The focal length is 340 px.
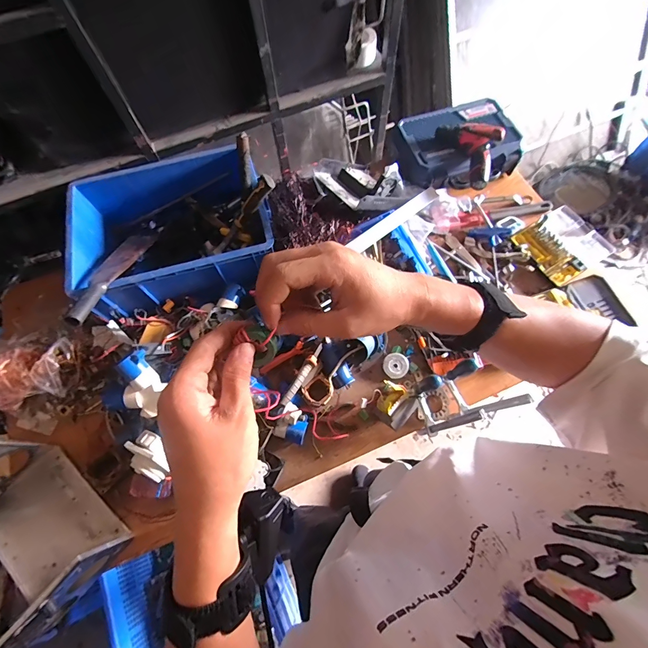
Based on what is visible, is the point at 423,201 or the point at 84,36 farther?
the point at 423,201

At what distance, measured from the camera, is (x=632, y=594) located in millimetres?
184

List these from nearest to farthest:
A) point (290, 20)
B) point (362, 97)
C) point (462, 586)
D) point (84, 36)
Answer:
1. point (462, 586)
2. point (84, 36)
3. point (290, 20)
4. point (362, 97)

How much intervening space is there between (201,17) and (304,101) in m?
0.312

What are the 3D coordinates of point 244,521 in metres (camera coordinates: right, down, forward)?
(-0.062, 0.155, 0.265)

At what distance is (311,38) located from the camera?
0.885m

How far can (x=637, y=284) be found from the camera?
6.787 feet

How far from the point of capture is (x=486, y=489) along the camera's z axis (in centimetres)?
35.5

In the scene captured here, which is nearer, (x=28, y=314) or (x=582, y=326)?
(x=582, y=326)

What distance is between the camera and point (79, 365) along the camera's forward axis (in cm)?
85.8

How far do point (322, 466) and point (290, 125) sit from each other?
119.9 centimetres

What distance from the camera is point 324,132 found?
1450mm

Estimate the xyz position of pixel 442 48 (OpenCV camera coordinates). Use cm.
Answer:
(55.5, -128.4, 157.9)

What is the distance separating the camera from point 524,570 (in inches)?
9.10

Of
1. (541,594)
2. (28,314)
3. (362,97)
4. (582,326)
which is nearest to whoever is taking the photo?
(541,594)

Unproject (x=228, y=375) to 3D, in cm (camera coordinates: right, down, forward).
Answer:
(-6.8, 3.7, 24.1)

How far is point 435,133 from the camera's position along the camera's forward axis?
1024 mm

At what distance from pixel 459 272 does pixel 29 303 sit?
1.237 meters

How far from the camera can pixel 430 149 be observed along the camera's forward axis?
1045 millimetres

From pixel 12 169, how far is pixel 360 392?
3.546 feet

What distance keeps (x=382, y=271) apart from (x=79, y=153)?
3.446ft

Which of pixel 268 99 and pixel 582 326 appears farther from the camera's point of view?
pixel 268 99

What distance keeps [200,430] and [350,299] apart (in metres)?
0.133
